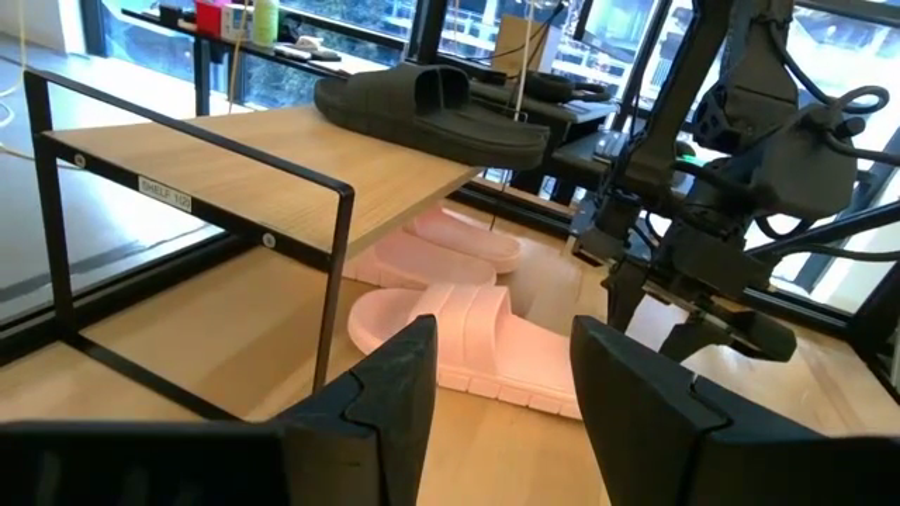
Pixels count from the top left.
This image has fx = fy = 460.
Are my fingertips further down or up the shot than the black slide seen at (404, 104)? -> Down.
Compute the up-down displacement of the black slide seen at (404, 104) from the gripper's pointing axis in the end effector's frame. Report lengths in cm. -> Up by 4.5 centimetres.
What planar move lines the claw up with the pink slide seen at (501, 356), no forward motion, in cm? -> Right by 2.7 centimetres, down by 14.8 centimetres.
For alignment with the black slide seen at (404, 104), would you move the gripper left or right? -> Left.
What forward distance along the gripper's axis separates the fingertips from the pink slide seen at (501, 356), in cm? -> About 22.8 centimetres.
